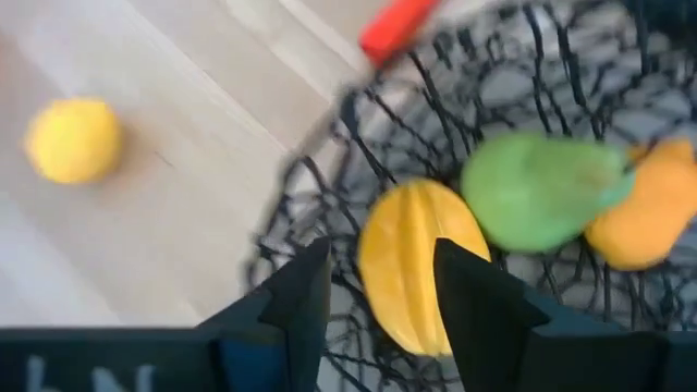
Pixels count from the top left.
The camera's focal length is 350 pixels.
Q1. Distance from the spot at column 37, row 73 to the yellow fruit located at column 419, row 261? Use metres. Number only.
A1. 0.352

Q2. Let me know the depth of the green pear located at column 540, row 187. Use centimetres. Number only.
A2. 17.9

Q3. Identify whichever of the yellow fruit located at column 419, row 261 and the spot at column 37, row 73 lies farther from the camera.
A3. spot at column 37, row 73

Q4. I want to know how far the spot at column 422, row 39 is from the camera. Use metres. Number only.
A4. 0.266

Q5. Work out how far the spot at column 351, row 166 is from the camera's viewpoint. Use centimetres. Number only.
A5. 26.5

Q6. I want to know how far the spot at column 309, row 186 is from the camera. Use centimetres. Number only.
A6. 26.8

